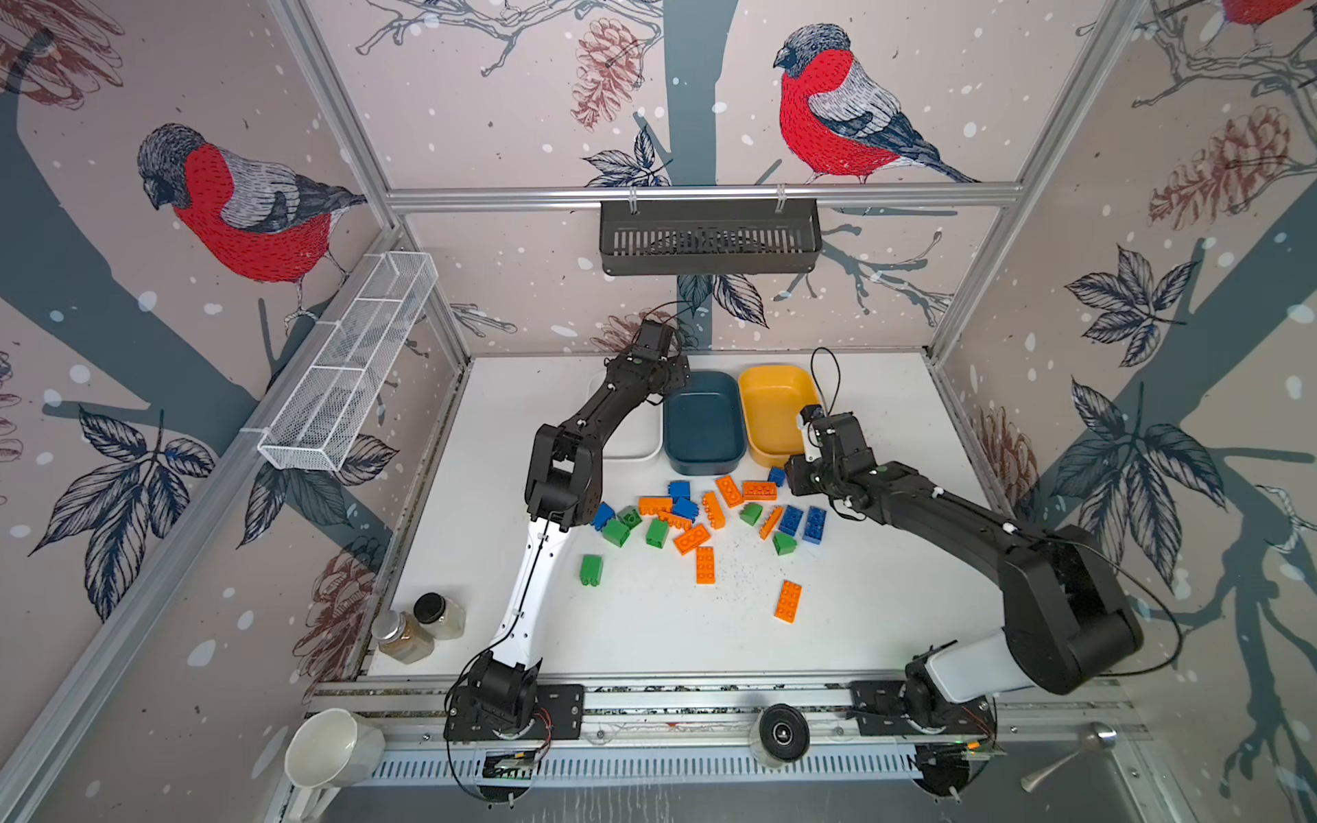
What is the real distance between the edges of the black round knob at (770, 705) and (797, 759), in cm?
6.5
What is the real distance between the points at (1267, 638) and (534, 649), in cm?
86.7
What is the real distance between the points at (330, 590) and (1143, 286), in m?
1.315
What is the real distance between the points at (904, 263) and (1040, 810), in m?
0.951
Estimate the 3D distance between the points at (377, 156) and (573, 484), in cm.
71.7
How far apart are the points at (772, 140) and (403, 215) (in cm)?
72.0
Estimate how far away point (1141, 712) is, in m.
0.743
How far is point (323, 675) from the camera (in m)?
0.792
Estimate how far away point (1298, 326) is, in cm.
52.1
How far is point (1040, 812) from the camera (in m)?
0.676
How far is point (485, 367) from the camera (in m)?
1.228
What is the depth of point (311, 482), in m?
0.777
